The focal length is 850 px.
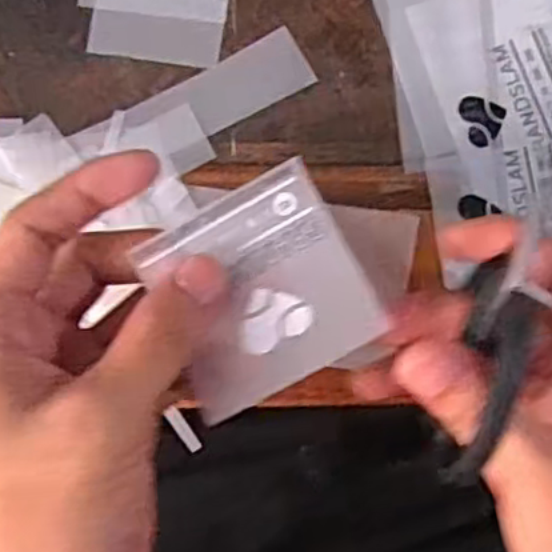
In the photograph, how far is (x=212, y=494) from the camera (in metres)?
0.394

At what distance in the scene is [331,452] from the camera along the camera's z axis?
16.07 inches

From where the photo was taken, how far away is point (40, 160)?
0.350 meters

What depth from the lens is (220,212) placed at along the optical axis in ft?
0.883

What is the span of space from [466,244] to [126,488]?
0.425ft

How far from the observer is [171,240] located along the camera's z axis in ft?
0.870

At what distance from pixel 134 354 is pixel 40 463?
3.8cm

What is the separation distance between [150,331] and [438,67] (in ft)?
0.623

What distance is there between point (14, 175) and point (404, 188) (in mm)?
165

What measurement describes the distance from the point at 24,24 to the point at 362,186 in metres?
0.171

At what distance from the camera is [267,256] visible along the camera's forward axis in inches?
10.63

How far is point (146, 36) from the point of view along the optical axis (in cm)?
35.8

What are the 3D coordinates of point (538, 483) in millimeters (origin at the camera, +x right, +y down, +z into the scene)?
(75, 59, 252)

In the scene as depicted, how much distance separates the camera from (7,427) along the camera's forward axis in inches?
9.41

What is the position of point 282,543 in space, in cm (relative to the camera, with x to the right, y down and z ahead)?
(0.2, 12.0, 39.8)

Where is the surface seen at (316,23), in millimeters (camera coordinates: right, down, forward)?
(19, -119, 391)

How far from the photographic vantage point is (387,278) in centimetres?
36.1
